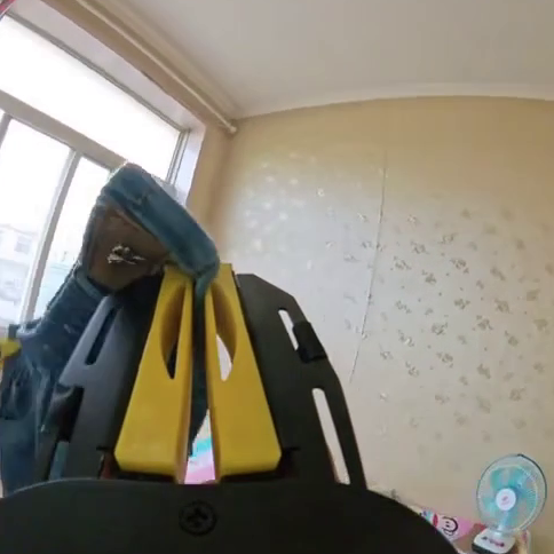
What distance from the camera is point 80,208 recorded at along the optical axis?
5.873ft

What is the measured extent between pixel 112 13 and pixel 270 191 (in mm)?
1727

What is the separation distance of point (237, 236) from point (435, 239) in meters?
1.448

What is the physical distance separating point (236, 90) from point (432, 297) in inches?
85.23

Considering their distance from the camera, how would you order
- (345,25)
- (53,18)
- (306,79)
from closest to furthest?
(53,18) → (345,25) → (306,79)

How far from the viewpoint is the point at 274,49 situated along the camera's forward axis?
1948mm

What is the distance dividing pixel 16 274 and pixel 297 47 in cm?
235.4

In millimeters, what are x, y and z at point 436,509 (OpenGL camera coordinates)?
(1019, -1324, -1514)

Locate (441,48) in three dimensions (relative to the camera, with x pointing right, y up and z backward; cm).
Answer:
(116.9, 143.9, -168.9)

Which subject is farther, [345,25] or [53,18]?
[345,25]

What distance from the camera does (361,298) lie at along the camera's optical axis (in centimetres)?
205.6

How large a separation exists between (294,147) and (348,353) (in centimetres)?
161.4

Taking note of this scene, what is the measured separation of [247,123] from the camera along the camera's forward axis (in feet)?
8.996

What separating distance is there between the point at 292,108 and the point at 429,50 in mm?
1251

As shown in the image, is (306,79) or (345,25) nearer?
(345,25)

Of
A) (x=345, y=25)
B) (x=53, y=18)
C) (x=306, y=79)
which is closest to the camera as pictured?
(x=53, y=18)

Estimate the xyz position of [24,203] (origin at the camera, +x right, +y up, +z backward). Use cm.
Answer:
(-143.7, 43.8, -142.9)

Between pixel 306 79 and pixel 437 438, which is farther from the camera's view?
pixel 306 79

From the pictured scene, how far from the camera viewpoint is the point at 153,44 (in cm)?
175.8

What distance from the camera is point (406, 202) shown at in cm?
206.3

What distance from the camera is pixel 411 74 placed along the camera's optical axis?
1.987 metres

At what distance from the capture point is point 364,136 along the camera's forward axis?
2270 mm

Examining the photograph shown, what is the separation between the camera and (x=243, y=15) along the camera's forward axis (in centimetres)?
164.3
